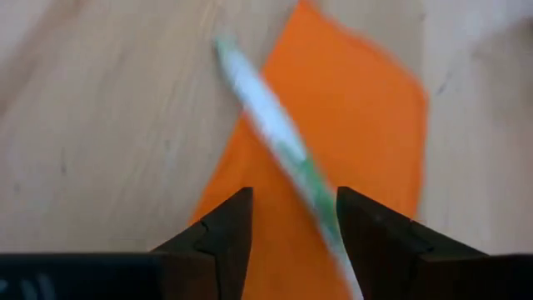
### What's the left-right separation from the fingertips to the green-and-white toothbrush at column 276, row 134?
0.7 cm to the left.

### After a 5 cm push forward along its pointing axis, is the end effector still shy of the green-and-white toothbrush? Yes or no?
No.

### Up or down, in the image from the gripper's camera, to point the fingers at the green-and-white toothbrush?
Up.

